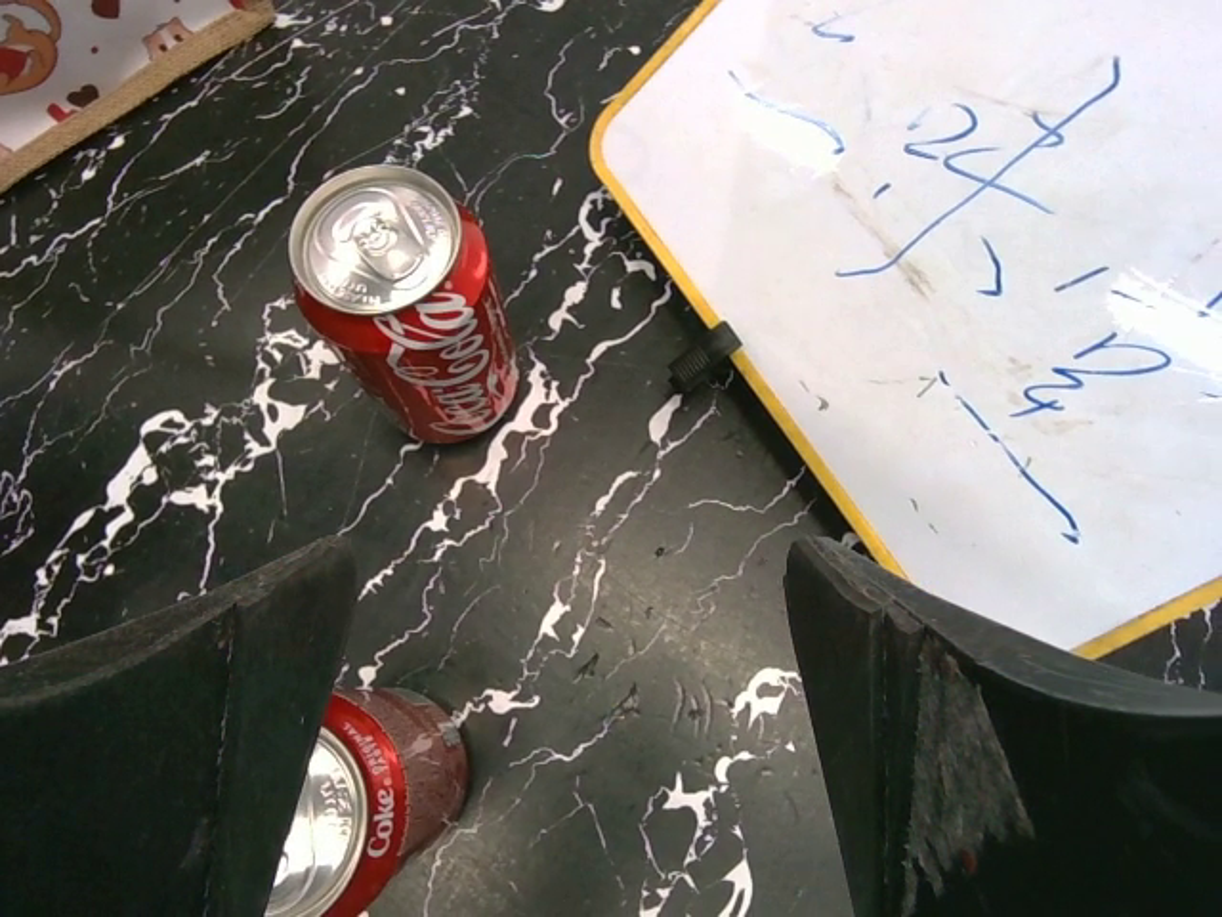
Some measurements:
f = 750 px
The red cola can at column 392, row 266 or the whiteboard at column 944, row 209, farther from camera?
whiteboard
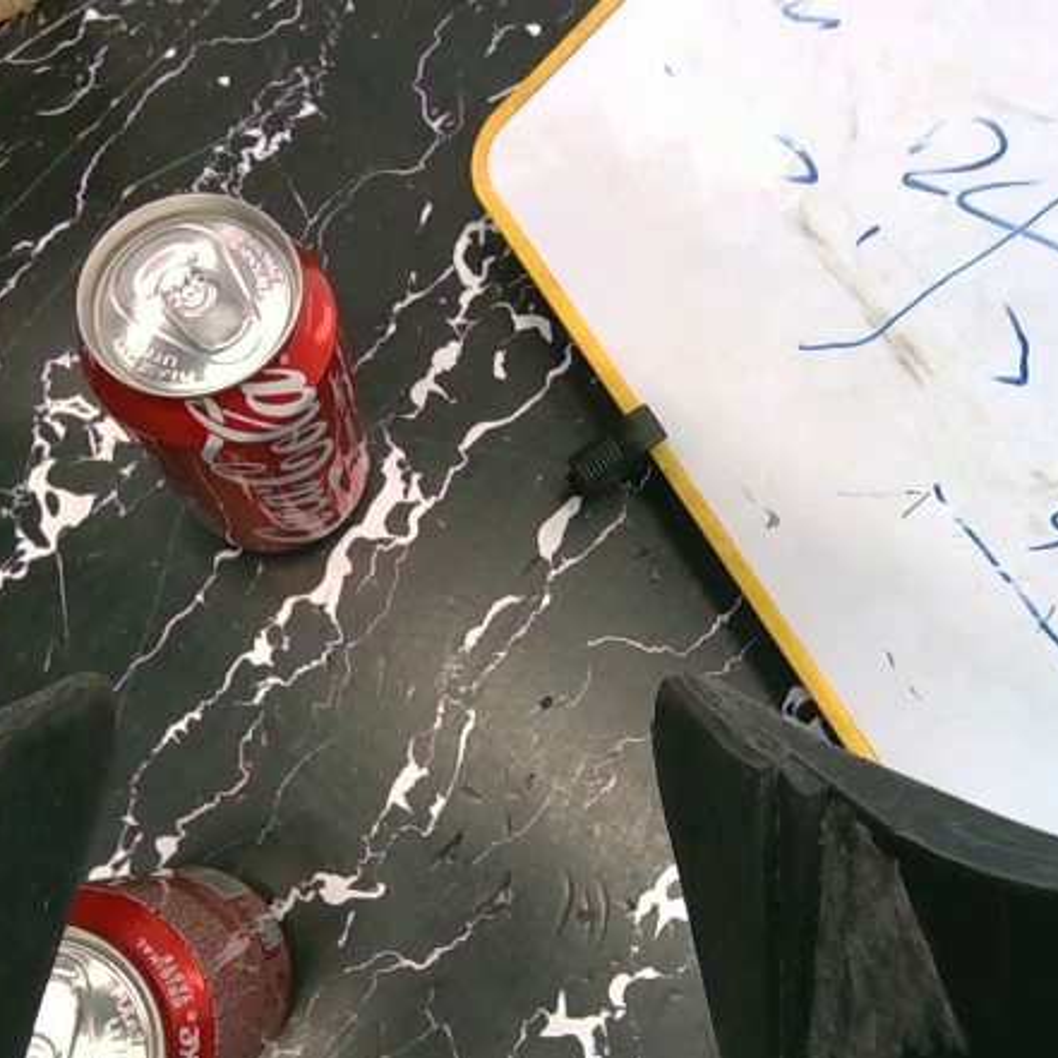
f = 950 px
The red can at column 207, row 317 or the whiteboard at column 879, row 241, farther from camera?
whiteboard
